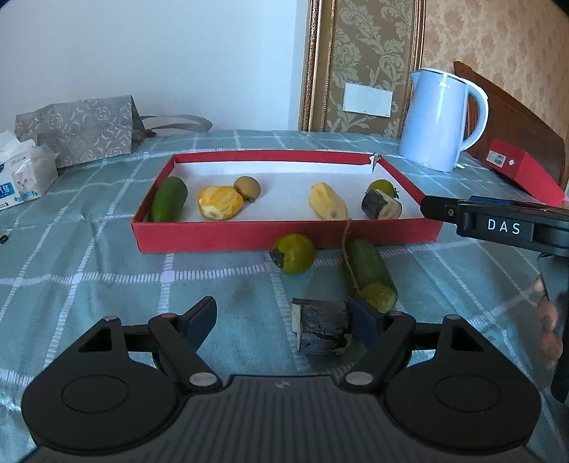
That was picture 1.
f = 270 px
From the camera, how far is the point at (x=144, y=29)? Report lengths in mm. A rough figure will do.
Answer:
499 mm
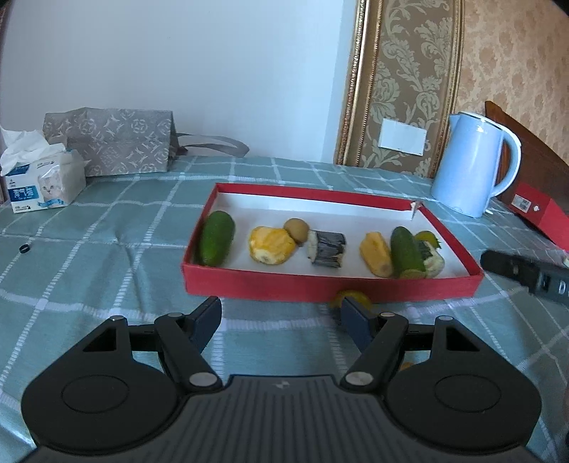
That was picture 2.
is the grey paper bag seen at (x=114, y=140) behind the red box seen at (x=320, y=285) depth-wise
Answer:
Yep
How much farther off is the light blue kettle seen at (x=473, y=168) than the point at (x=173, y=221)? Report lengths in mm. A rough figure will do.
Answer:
152 mm
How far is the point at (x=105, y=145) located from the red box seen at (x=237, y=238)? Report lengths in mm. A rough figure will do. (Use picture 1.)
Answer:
388 mm
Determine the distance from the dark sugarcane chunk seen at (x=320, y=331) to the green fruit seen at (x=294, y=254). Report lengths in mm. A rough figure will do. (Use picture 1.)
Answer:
76 mm
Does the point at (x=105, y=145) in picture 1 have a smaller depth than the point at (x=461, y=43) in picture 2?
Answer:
Yep
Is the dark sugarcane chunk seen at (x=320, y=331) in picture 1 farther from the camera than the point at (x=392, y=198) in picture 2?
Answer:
Nope
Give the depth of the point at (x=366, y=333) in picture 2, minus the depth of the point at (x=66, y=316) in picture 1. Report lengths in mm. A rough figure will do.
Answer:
-47 mm
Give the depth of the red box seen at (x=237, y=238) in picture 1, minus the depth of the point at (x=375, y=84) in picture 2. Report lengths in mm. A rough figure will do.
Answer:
-399 mm
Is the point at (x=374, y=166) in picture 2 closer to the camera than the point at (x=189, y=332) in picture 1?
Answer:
Nope
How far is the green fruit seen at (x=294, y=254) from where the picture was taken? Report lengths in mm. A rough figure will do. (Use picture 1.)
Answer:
202 mm
